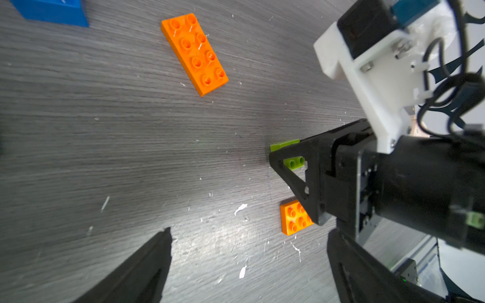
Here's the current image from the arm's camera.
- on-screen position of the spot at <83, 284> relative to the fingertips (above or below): below
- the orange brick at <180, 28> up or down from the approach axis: up
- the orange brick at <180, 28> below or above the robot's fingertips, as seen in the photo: above
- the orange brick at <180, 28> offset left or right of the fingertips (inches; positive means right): -2
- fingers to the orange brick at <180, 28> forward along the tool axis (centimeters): 11
